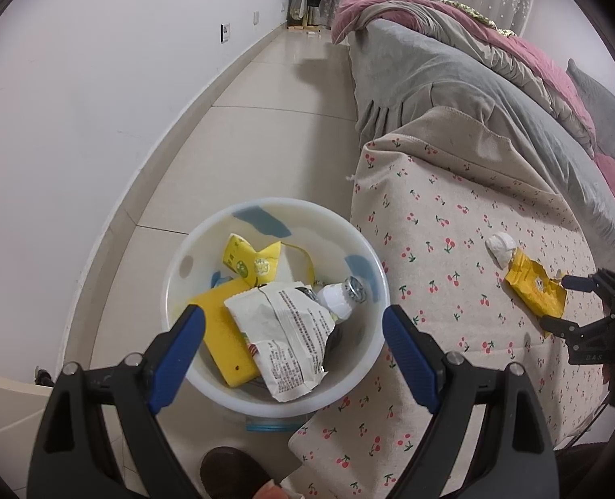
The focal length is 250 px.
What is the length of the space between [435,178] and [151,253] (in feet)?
1.886

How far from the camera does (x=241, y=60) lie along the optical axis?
3.119 ft

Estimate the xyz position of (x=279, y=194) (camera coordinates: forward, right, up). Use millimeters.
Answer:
(616, -70, 140)

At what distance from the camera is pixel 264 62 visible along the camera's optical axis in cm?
108.9

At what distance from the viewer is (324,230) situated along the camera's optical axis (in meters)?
0.233

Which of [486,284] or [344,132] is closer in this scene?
[486,284]

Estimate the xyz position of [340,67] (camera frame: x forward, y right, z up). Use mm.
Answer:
(1141, 208, 1046)

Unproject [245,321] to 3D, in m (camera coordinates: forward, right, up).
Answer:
(0.180, -0.047, -0.055)

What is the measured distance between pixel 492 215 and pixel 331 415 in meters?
0.301

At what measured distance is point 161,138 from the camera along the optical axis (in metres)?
0.557

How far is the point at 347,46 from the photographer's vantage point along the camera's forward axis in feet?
4.738

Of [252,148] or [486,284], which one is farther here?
[252,148]

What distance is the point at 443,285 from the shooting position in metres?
0.194

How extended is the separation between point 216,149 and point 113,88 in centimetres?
38.8

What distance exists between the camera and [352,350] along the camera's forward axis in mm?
188

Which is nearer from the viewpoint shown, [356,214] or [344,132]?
[356,214]

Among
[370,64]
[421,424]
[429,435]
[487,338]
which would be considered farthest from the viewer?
[370,64]

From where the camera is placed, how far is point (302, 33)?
1.582 meters

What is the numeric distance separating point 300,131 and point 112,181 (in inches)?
23.18

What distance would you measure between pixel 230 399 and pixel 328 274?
0.593ft

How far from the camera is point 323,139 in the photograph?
749 mm

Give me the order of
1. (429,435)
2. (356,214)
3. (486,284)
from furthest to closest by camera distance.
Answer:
(356,214) → (486,284) → (429,435)

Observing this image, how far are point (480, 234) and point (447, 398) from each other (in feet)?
0.793
